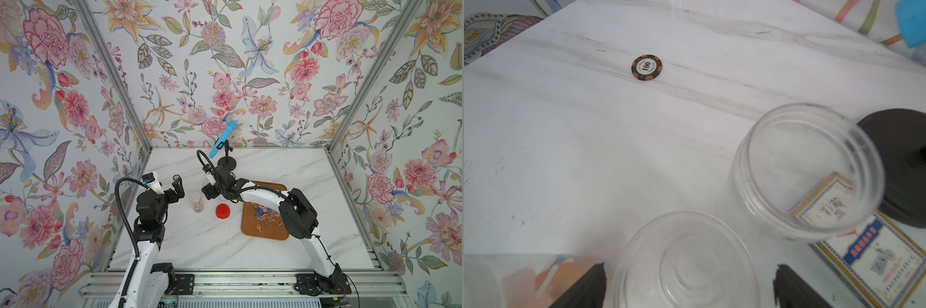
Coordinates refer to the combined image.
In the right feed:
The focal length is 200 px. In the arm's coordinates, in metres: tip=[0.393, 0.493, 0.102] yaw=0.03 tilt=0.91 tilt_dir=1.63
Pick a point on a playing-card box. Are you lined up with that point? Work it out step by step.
Playing-card box: at (876, 263)
Going straight down, the gripper lands at: (694, 275)
Offset right in the image ≈ 0.138 m
Offset up in the image ≈ 0.009 m
Image right, in the arm's axes = (cos(yaw), sin(yaw)) = (cos(0.03), sin(0.03)) = (1.000, 0.030)
Image up, in the arm's axes = (-sin(yaw), cos(yaw)) = (-0.030, 1.000)
Move = offset right × image right + offset up × image up = 0.138 × (1.000, 0.030) + 0.009 × (-0.030, 1.000) = (0.138, 0.013) m
Goal = tip + move = (0.393, 0.493) + (0.138, 0.013) = (0.531, 0.506) m
Length of the move = √(0.138² + 0.013²) = 0.139 m
Lined up (within 0.02 m)? 0.139 ≥ 0.02, so no
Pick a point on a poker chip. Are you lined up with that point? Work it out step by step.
Poker chip: at (647, 68)
Going straight down, the gripper lands at: (694, 275)
Offset right in the image ≈ -0.062 m
Offset up in the image ≈ 0.223 m
Image right, in the arm's axes = (cos(yaw), sin(yaw)) = (cos(0.03), sin(0.03)) = (1.000, 0.030)
Image up, in the arm's axes = (-sin(yaw), cos(yaw)) = (-0.030, 1.000)
Move = offset right × image right + offset up × image up = -0.062 × (1.000, 0.030) + 0.223 × (-0.030, 1.000) = (-0.069, 0.221) m
Goal = tip + move = (0.393, 0.493) + (-0.069, 0.221) = (0.324, 0.714) m
Length of the move = √((-0.069)² + 0.221²) = 0.232 m
Lined up (within 0.02 m)? 0.232 ≥ 0.02, so no
